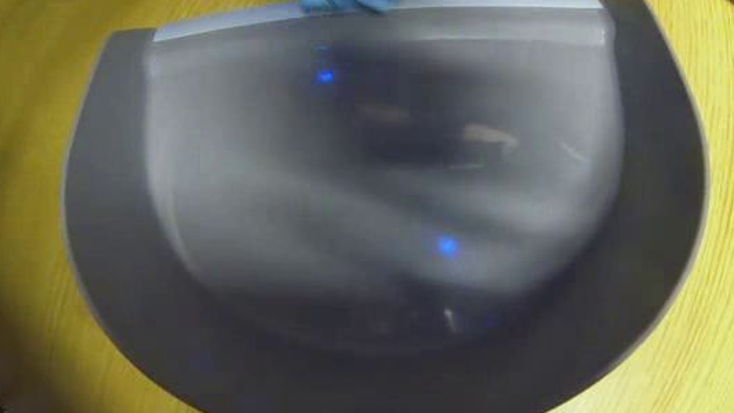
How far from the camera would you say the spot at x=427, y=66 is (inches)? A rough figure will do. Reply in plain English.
About 6 inches from the camera.
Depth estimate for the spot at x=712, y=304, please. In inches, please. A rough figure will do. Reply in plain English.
It's 5 inches away.
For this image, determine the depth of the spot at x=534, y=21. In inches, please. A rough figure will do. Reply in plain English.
Looks like 6 inches.
